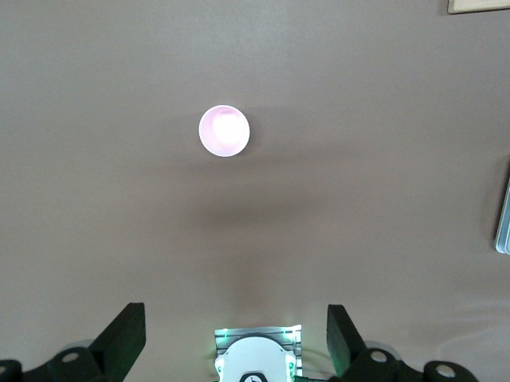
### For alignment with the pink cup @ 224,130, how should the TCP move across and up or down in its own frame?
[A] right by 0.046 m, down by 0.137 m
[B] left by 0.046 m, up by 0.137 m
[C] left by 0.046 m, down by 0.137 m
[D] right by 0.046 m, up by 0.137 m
[B] left by 0.046 m, up by 0.137 m

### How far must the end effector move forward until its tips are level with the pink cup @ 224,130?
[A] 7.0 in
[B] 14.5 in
[B] 14.5 in

